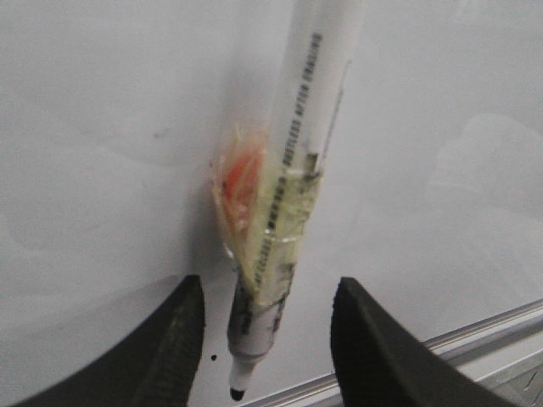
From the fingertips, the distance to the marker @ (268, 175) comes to 1.5 in.
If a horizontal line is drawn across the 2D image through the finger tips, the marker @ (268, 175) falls above it.
